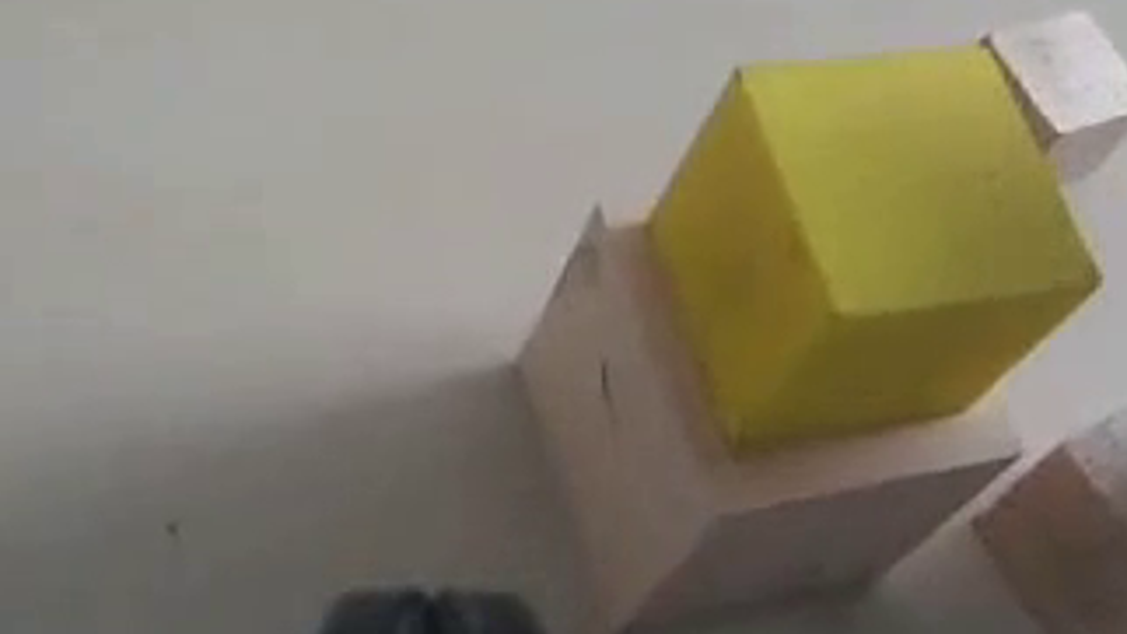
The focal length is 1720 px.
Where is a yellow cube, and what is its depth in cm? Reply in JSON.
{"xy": [866, 236], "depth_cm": 33.3}
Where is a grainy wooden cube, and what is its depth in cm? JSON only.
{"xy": [687, 530], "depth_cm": 38.1}
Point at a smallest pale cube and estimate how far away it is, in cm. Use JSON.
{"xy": [1090, 541], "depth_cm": 43.1}
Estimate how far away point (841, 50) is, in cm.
55.2
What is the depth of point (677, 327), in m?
0.386
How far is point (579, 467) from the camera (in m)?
0.434
